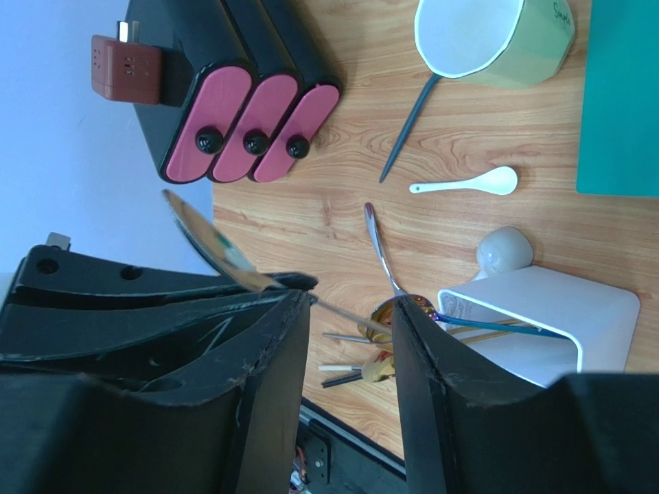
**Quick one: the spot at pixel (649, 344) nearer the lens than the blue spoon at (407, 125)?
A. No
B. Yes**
B. Yes

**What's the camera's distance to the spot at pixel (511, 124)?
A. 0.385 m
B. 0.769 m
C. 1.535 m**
A. 0.385 m

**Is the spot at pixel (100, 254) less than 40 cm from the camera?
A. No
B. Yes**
A. No

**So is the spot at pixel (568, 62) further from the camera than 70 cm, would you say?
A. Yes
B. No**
B. No

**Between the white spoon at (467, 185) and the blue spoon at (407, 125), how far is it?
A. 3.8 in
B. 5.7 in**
A. 3.8 in

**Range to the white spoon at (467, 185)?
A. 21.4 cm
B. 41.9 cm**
B. 41.9 cm

